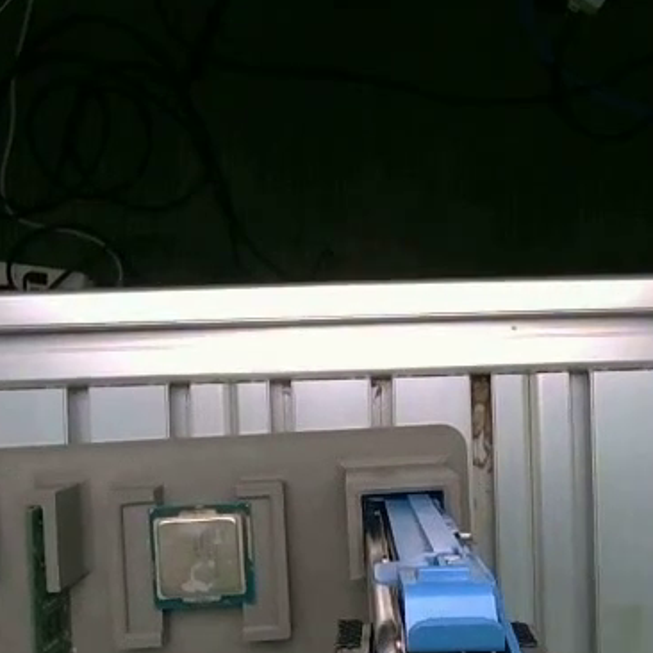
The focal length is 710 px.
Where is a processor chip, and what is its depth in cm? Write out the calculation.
Position in the image: (202, 562)
Opposite edges: (199, 507), (204, 605)
Apparent span = √((204 − 199)² + (605 − 507)²) = 98 px
Actual span ≈ 3.6 cm
Distance from the camera = focal length × actual span ÷ apparent span = 710 × 3.6 ÷ 98 = 26.1 cm
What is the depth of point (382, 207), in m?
1.113
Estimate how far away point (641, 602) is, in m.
0.286
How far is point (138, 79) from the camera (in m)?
1.099
